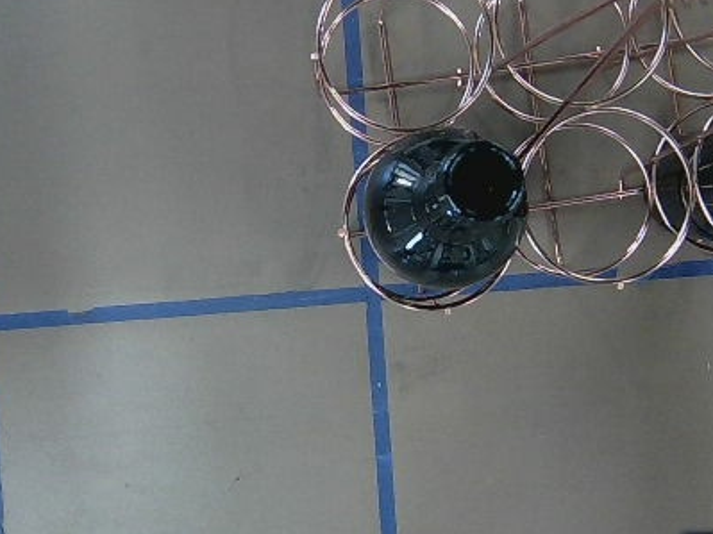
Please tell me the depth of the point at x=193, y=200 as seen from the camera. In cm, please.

52

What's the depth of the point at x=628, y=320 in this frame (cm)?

52

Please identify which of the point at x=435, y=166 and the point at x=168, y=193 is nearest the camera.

point at x=435, y=166

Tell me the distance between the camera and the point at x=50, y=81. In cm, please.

51

